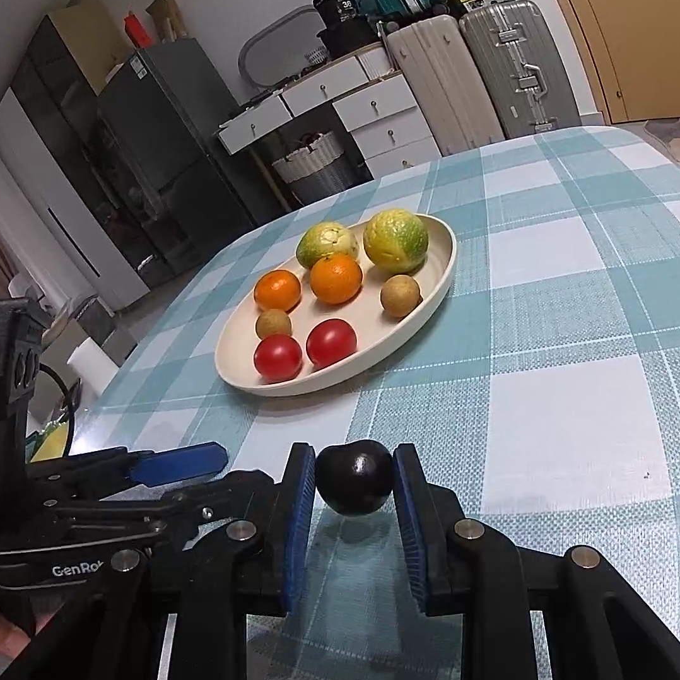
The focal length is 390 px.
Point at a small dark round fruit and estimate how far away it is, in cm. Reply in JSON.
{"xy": [352, 474], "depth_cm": 11.2}
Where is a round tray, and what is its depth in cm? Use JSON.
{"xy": [363, 311], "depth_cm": 26.1}
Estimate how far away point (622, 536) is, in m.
0.10
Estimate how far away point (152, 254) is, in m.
2.80
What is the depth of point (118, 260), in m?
2.87
